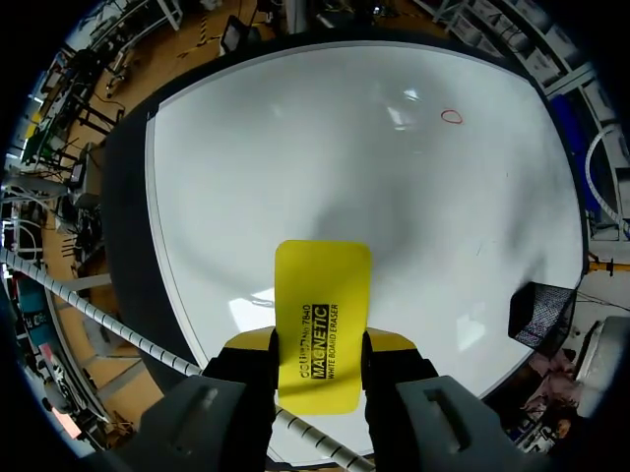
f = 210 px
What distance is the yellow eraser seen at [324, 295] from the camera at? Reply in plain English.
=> From the lens, the yellow eraser seen at [324, 295] is about 93 millimeters away.
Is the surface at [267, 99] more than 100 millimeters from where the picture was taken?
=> Yes
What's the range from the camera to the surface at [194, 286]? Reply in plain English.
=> The photo places the surface at [194, 286] at a depth of 179 millimeters.
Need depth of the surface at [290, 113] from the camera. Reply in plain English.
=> Along the camera's viewing axis, the surface at [290, 113] is 182 millimeters out.
